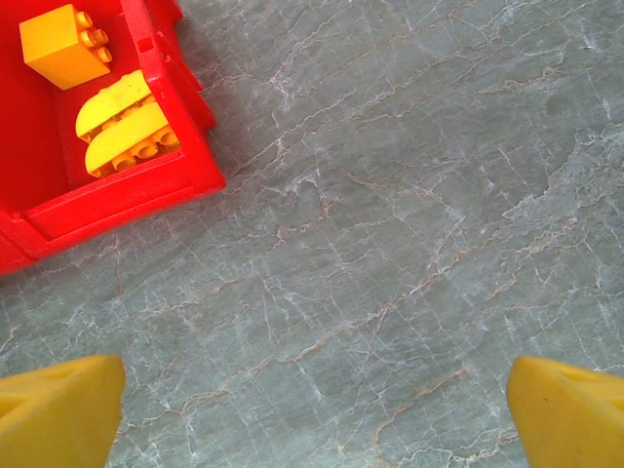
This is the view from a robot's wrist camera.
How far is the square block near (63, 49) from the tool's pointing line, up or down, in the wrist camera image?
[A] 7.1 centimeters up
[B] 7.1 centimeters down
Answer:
A
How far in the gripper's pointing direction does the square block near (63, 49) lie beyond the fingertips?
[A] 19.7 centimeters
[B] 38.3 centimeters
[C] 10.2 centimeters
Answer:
A
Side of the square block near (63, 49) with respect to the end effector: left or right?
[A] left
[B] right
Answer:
A
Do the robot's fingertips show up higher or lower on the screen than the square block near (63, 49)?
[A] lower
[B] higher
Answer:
A
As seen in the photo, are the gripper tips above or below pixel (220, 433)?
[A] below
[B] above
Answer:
B
